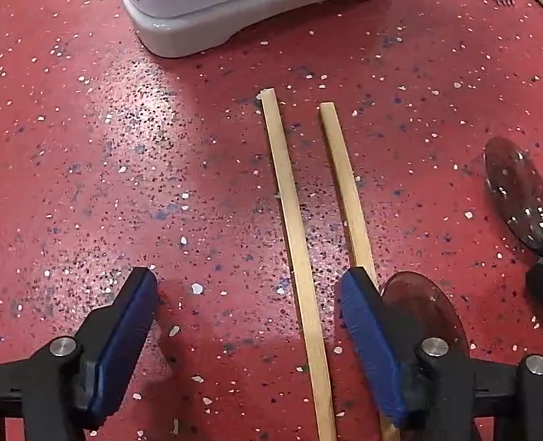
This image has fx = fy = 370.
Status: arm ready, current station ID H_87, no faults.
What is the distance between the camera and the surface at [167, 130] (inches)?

5.9

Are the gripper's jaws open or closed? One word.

Open

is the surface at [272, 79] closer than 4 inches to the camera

no

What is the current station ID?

The current station ID is H_87.

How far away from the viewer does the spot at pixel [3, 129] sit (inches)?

6.0

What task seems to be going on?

The gripper seems to be reaching down to pick up one of the thin wooden sticks.

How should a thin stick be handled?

Grip it gently so it doesn't snap.

